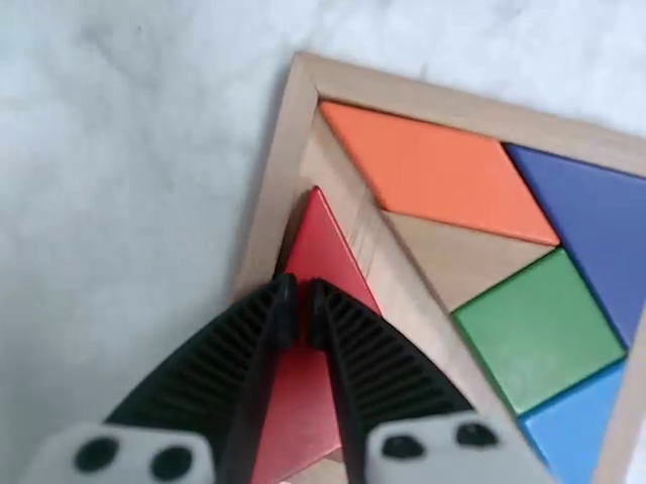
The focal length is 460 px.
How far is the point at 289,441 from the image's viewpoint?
5.18 inches

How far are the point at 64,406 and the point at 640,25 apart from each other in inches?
8.18

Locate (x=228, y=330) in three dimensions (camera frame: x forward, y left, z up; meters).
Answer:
(0.107, 0.021, -0.022)

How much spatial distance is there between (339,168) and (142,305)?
0.243 feet

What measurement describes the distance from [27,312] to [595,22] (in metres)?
0.192

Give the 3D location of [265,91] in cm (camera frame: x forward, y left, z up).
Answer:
(13.6, 1.5, 4.3)

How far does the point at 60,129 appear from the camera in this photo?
14.5 centimetres

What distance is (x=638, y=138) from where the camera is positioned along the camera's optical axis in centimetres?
12.2

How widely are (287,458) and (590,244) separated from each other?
0.102 meters

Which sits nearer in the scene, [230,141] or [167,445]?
[167,445]

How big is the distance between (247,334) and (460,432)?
52 millimetres

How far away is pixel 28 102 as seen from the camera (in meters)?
0.145

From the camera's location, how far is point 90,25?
141 mm

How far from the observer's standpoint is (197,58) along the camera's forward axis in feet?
0.451

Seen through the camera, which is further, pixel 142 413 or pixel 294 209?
pixel 294 209

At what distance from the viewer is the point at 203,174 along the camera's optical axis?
0.139 meters

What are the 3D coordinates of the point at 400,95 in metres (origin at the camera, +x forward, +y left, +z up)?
(0.126, -0.023, 0.038)

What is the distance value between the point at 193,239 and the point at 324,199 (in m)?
0.043

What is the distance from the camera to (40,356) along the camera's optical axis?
0.149m

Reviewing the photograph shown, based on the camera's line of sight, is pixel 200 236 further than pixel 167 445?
Yes

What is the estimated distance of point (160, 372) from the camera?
9.5cm
